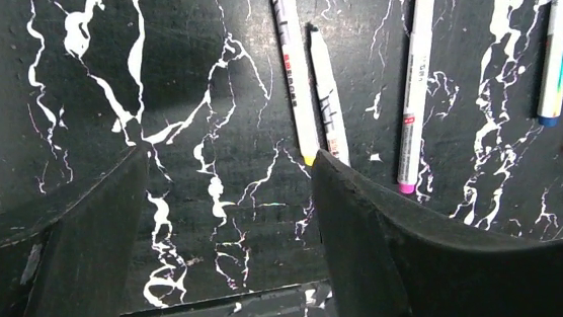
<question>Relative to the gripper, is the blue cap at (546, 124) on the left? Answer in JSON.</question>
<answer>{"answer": false}</answer>
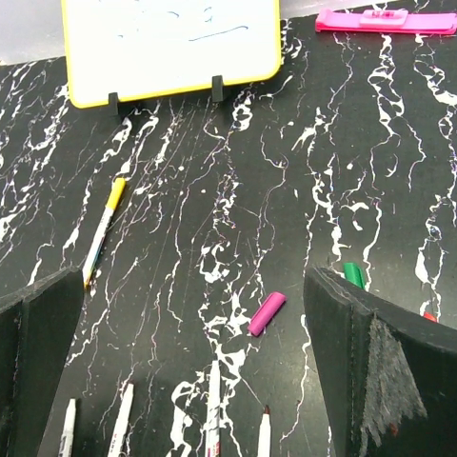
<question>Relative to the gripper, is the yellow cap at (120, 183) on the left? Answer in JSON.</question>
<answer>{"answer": true}</answer>
